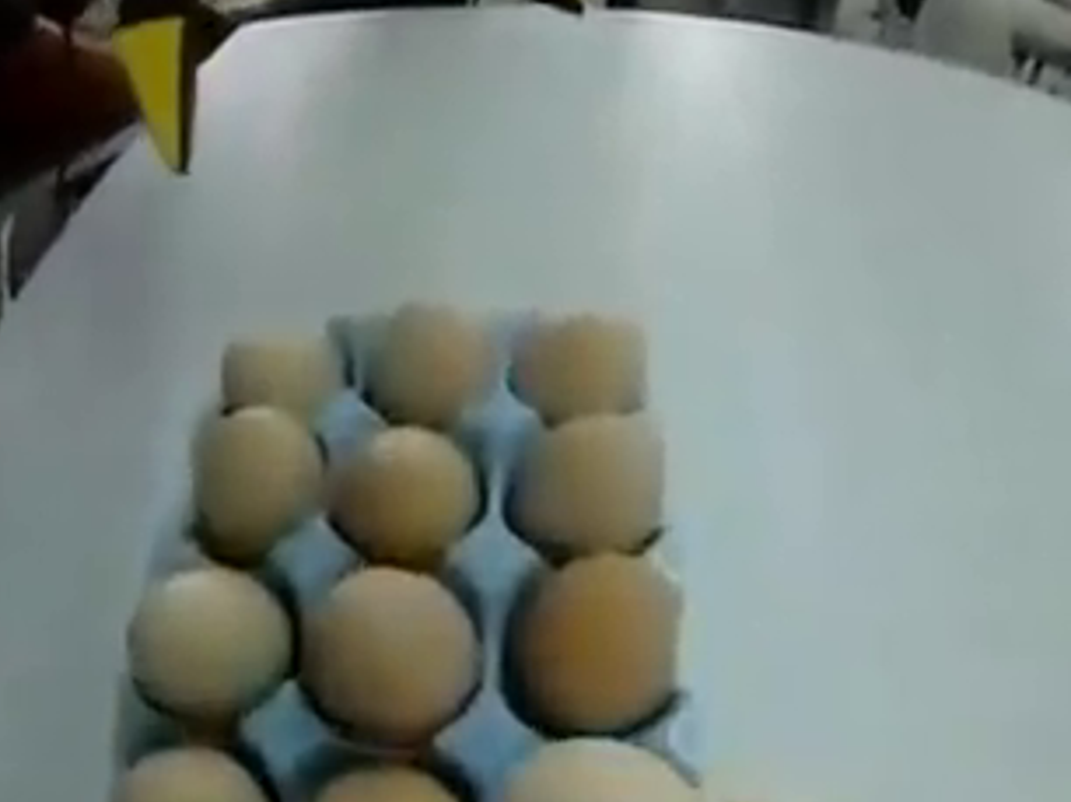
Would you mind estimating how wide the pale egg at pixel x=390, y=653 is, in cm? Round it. approx. 4 cm
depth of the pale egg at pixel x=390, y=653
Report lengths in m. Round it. approx. 0.15 m
